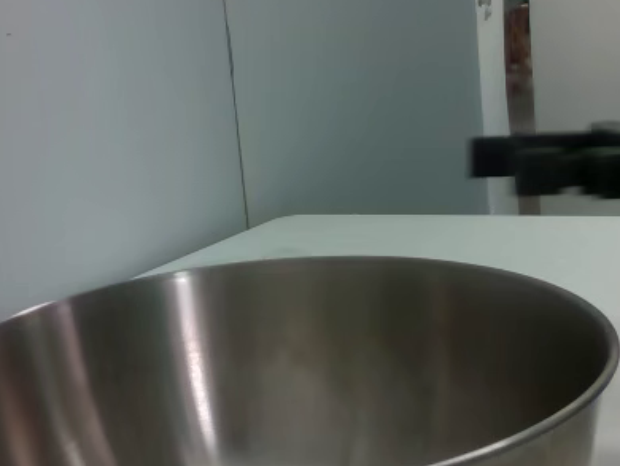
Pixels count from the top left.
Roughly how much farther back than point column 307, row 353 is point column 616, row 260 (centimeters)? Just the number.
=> 32.8
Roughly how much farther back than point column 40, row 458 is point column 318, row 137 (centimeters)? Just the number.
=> 74.0
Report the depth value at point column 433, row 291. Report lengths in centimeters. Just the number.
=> 39.1
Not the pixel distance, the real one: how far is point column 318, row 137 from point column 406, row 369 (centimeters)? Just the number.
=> 71.2
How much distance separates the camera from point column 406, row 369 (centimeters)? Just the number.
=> 39.2
